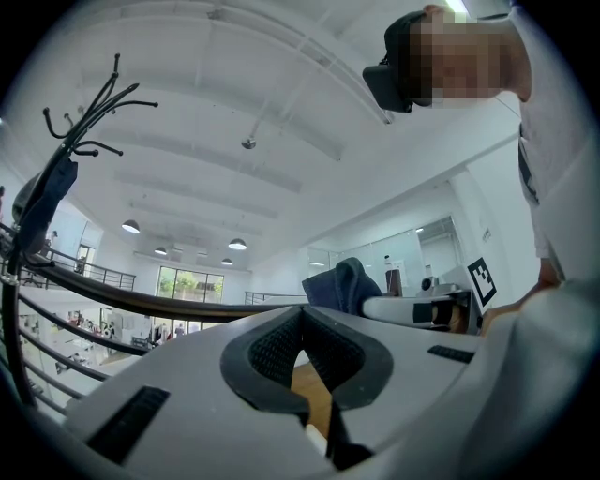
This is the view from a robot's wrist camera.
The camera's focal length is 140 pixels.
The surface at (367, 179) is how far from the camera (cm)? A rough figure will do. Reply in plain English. The surface at (367, 179) has a depth from the camera of 270cm.
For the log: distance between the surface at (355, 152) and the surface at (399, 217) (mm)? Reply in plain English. The distance of the surface at (355, 152) from the surface at (399, 217) is about 2387mm.
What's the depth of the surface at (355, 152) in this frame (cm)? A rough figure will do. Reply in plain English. Along the camera's viewing axis, the surface at (355, 152) is 310cm out.
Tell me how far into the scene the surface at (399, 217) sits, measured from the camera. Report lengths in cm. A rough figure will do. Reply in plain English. The camera sees the surface at (399, 217) at a depth of 386cm.
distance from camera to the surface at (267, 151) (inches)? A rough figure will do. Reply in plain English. From the lens, the surface at (267, 151) is about 126in away.
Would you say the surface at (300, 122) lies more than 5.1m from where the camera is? no
